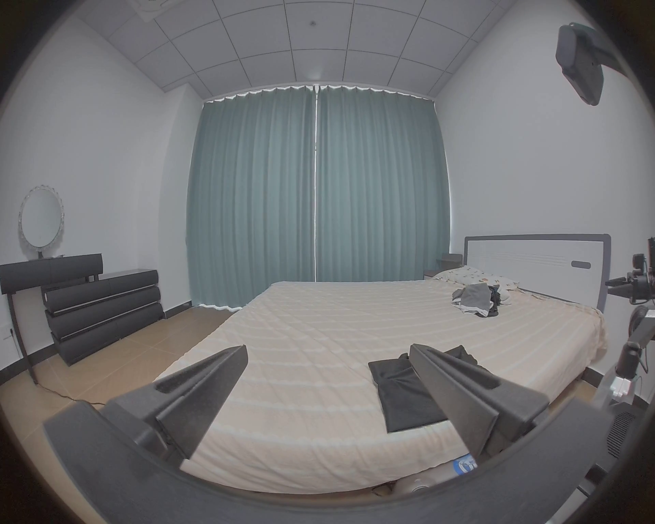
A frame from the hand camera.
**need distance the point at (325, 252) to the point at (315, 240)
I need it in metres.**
roughly 0.179 metres

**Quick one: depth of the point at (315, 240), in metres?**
roughly 1.935 metres

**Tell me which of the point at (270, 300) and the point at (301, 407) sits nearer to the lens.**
the point at (301, 407)

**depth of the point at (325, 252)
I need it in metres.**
roughly 1.957 metres

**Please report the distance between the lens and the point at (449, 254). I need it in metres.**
roughly 1.942 metres

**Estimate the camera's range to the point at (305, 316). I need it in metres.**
roughly 0.824 metres

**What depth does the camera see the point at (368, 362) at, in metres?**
roughly 0.453 metres

